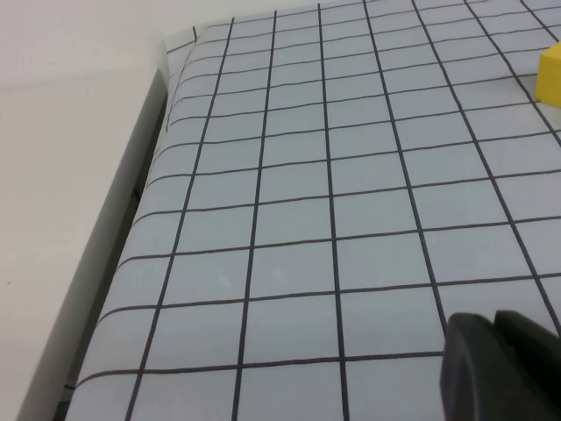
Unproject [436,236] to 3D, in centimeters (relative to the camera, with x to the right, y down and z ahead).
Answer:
(8.8, 1.2, 30.7)

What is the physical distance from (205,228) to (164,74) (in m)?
0.36

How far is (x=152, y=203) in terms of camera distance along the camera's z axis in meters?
0.38

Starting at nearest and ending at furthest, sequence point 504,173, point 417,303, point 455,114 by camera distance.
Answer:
point 417,303 < point 504,173 < point 455,114

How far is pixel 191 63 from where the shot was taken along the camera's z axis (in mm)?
540

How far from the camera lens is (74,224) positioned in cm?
41.3

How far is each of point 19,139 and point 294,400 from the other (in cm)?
42.3

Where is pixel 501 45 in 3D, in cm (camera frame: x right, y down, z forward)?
(19.1, -14.8, 46.9)

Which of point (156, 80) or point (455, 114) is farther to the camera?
point (156, 80)

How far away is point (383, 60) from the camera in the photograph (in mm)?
478

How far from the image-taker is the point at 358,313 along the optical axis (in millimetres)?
275

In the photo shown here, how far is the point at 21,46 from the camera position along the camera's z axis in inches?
24.45

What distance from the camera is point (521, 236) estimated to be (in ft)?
0.95

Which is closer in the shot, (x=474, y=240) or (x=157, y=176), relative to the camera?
(x=474, y=240)

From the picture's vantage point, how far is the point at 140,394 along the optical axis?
260 mm

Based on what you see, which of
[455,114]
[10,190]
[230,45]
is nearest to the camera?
[455,114]

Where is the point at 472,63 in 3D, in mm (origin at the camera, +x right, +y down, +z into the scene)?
(159, -127, 449)

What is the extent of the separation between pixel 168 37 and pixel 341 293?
17.48 inches

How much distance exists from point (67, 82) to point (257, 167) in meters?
0.36

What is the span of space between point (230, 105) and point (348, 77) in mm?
105

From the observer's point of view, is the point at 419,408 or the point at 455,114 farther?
the point at 455,114

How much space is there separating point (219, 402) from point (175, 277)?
89 mm

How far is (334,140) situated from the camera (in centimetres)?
39.2
